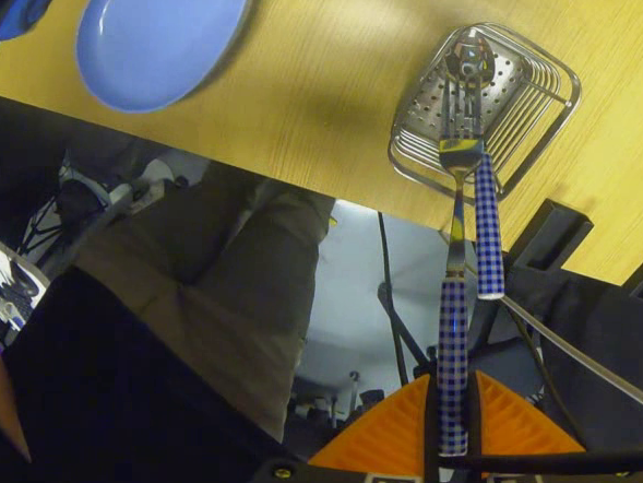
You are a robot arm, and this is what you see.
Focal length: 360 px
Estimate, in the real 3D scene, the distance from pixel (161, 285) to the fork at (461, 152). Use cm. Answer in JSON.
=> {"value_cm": 34.1}
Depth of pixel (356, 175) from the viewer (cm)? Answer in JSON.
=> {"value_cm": 29.9}
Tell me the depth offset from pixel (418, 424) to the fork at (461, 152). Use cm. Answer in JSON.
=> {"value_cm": 6.9}
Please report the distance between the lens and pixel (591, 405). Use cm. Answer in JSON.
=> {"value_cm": 66.3}
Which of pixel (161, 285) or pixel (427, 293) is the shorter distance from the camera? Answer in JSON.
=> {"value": "pixel (161, 285)"}
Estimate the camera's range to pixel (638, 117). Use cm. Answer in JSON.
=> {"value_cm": 19.8}
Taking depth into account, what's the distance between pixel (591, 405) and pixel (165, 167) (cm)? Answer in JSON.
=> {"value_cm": 150.9}
